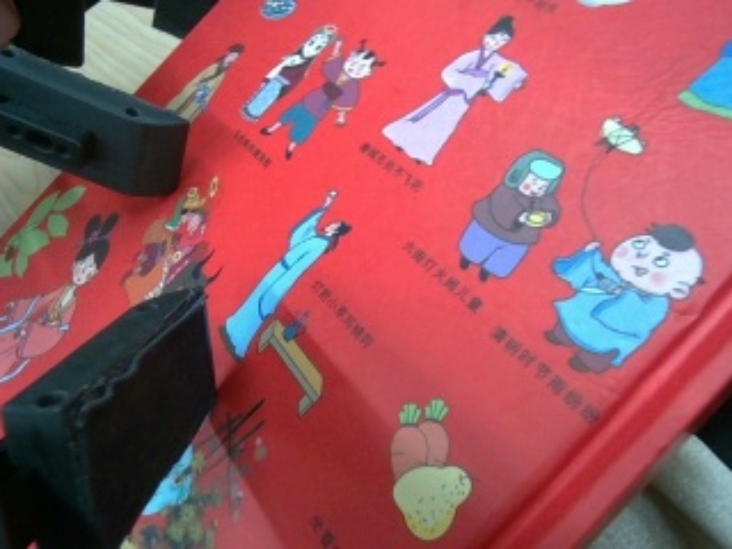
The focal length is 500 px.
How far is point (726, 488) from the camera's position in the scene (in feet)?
0.34

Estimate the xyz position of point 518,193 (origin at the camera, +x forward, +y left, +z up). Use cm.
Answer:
(7.8, -2.5, 1.3)

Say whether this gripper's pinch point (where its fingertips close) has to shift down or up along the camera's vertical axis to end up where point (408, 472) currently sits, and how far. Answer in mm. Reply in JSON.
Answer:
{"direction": "down", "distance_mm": 22}

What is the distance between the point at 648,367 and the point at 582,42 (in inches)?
2.21

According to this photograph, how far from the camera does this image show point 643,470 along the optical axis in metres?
0.06

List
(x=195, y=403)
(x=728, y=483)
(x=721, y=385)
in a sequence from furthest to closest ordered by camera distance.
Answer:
1. (x=728, y=483)
2. (x=195, y=403)
3. (x=721, y=385)

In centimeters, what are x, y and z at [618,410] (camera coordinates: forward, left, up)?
(6.1, -3.2, -1.7)

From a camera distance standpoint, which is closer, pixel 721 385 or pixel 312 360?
pixel 721 385

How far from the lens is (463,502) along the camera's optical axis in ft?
0.22

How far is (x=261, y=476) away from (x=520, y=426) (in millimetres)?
43

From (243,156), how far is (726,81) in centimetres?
9.7

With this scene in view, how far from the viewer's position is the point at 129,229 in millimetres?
129

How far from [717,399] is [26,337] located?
0.14 meters

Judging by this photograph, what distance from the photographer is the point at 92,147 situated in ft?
0.38

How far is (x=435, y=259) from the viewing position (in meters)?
0.08

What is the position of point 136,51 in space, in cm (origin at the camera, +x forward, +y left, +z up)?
(28.6, 12.8, 12.5)

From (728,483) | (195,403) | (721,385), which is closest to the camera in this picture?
(721,385)

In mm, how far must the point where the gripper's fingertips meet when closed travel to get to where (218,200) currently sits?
59

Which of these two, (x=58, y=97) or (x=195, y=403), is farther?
(x=58, y=97)

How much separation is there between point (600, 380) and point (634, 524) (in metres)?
0.07

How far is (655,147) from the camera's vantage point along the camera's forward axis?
7.0 cm

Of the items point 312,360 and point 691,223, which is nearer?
point 691,223

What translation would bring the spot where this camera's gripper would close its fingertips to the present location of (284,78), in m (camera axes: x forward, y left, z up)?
(0.011, 0.036, 0.054)

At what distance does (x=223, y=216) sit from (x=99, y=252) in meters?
0.03

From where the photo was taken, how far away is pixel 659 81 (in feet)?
0.24

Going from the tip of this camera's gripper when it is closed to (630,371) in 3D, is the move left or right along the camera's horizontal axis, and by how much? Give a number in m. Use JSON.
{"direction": "right", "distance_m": 0.018}

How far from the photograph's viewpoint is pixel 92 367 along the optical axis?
63mm
